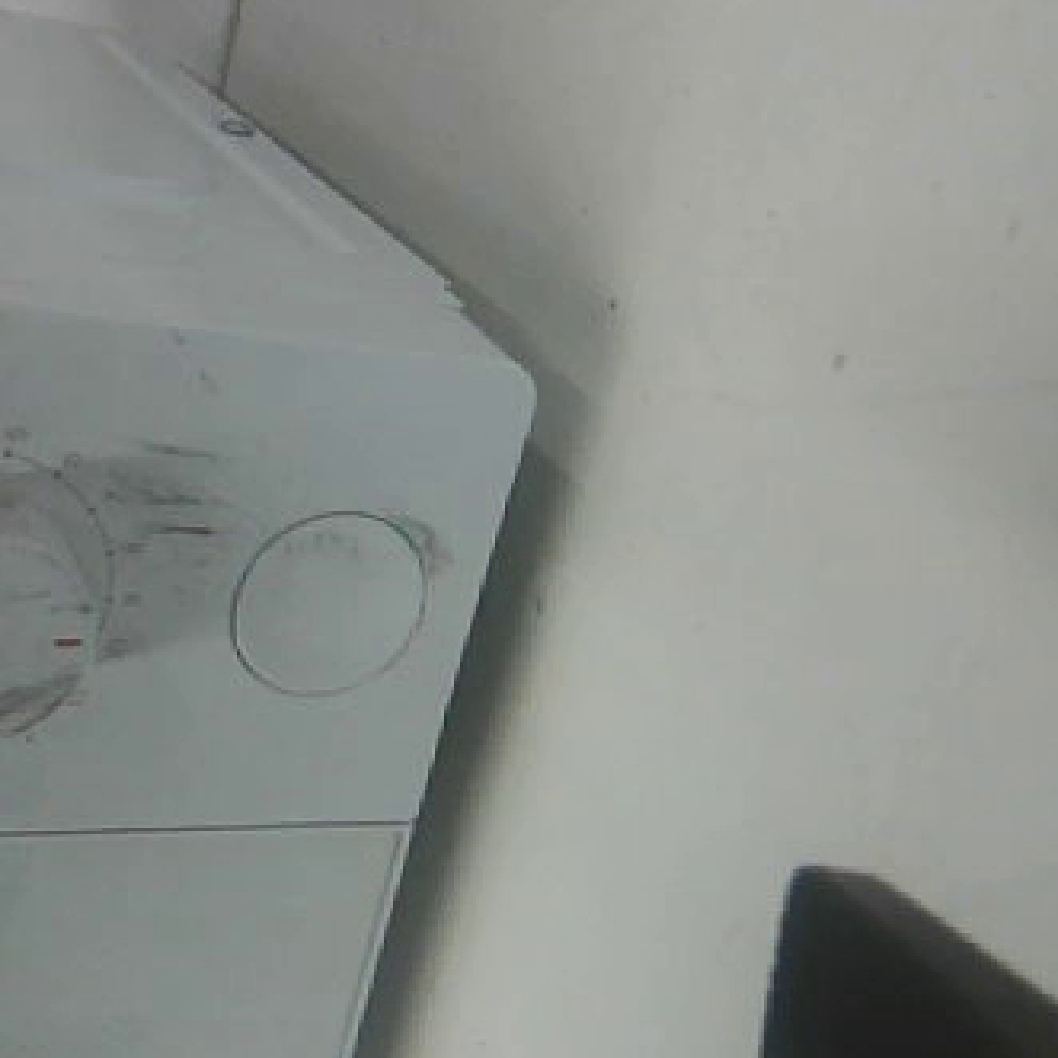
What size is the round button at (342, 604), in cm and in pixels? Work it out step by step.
Physical span ≈ 3.4 cm
Opposite edges: (234, 604), (423, 604)
Apparent span = 423 − 234 = 189 px
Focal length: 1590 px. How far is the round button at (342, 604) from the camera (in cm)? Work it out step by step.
Distance from the camera = focal length × physical span ÷ apparent span = 1590 × 3.4 ÷ 189 = 28.6 cm
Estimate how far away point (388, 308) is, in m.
0.277
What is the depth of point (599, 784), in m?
0.274
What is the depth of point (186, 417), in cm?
24.7
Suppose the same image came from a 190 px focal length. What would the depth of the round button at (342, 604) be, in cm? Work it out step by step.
Distance from the camera = focal length × physical span ÷ apparent span = 190 × 3.4 ÷ 189 = 3.4 cm
